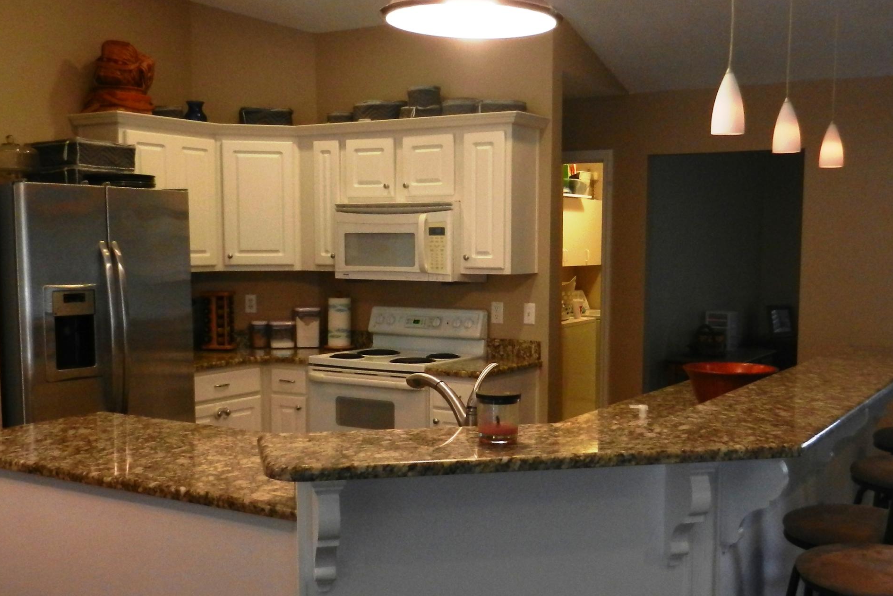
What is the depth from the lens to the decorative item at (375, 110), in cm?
564.2
